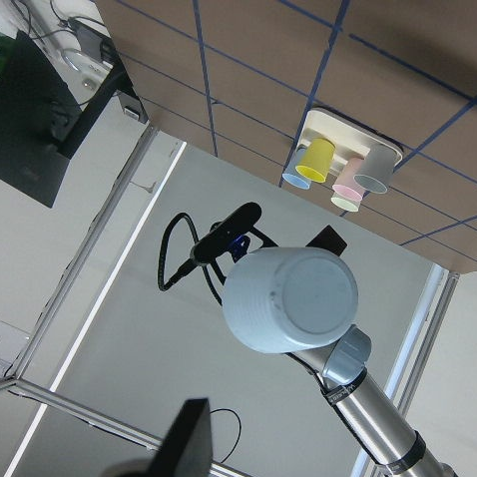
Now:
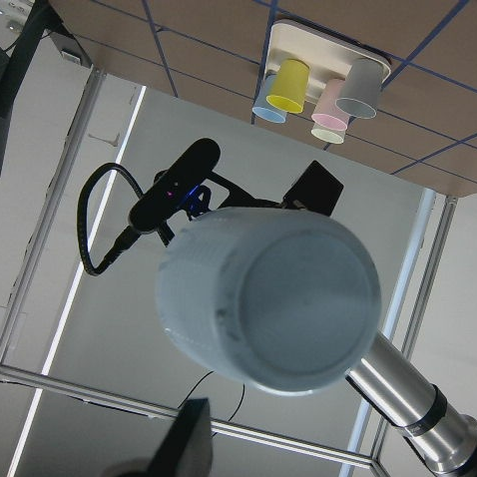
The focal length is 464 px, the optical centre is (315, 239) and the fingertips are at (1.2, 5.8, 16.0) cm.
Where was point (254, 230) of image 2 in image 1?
[293, 250]
